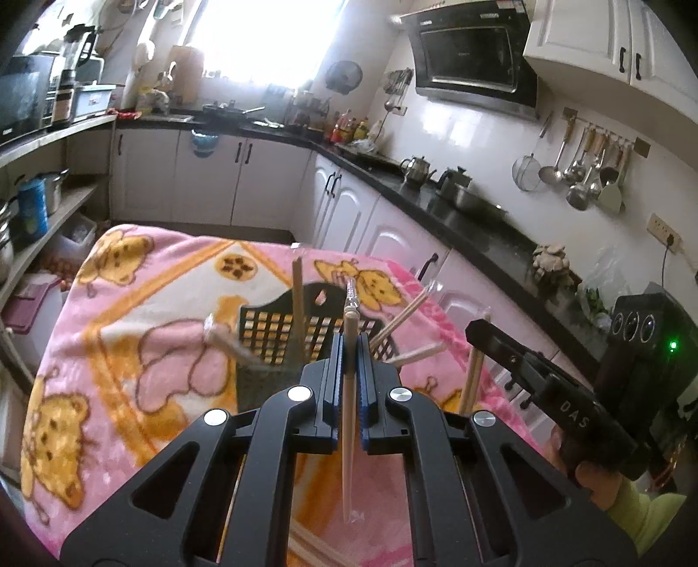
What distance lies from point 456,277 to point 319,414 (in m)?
0.667

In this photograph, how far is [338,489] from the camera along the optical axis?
0.238 m

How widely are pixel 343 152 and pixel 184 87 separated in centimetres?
132.9

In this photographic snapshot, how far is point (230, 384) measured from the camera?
0.307 metres

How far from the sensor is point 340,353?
0.104m

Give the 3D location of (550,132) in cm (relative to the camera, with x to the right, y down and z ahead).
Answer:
(87.2, -63.2, 78.7)

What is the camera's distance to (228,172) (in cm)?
139.1

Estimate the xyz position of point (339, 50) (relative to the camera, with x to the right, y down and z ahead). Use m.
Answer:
(-0.072, -1.807, 1.563)

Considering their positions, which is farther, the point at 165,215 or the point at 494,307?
the point at 165,215

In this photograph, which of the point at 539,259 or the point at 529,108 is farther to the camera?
the point at 529,108

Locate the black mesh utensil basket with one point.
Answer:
(279, 336)

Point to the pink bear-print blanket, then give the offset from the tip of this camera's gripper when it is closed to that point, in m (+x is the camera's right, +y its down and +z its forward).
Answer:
(130,305), offset (-0.352, 0.009, 0.197)

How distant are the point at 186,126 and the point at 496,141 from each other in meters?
1.624

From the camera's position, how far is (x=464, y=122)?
3.939 ft

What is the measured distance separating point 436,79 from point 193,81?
163.7 centimetres

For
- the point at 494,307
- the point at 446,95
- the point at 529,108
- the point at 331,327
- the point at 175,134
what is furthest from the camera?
the point at 446,95

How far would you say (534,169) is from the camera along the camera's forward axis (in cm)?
87.4

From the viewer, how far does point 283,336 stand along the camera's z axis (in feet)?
0.980

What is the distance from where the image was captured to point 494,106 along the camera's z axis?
3.169ft
